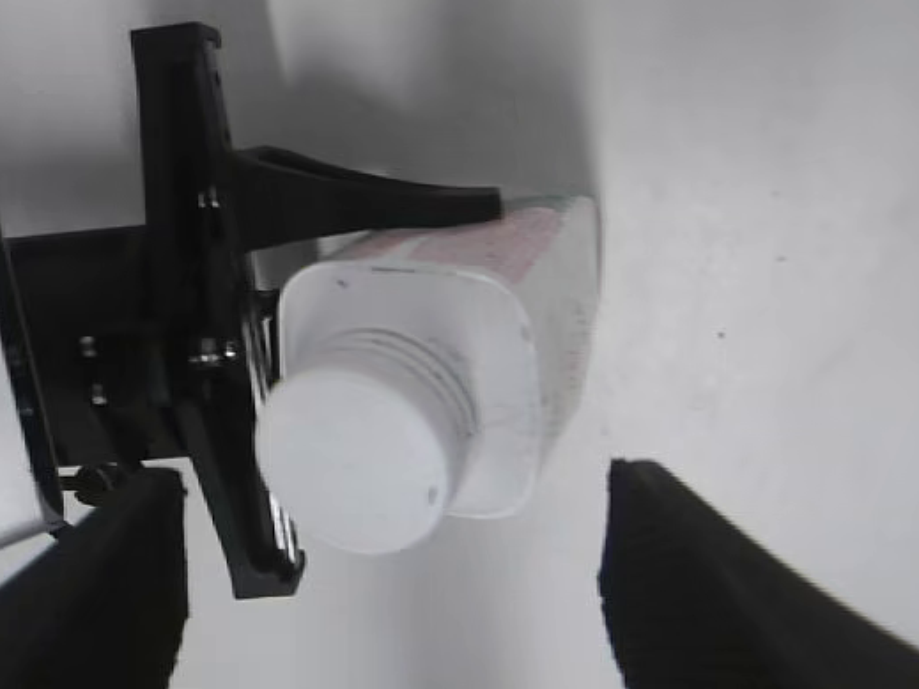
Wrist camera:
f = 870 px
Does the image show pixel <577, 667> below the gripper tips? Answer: yes
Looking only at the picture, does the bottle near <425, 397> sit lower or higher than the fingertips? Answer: higher
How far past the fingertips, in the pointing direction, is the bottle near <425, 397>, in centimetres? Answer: 3.2 cm
